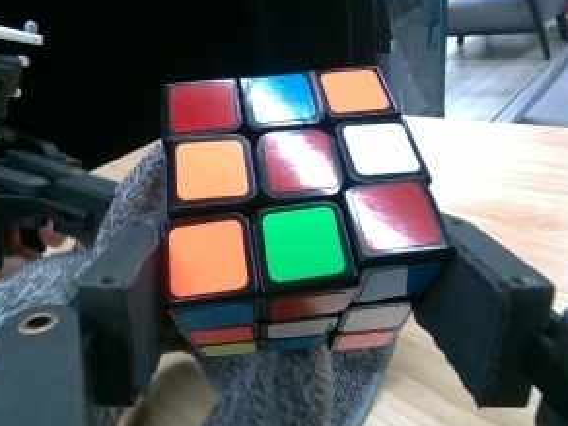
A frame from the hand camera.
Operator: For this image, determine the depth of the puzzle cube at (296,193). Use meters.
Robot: 0.082 meters.
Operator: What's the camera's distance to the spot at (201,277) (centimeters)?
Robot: 7.3 centimeters.
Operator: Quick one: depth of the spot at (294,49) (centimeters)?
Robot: 147.6 centimeters.
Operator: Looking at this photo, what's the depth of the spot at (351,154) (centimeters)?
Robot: 8.7 centimeters.
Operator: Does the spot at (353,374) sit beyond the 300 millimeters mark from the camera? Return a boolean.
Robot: False
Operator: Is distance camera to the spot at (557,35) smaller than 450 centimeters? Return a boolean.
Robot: True
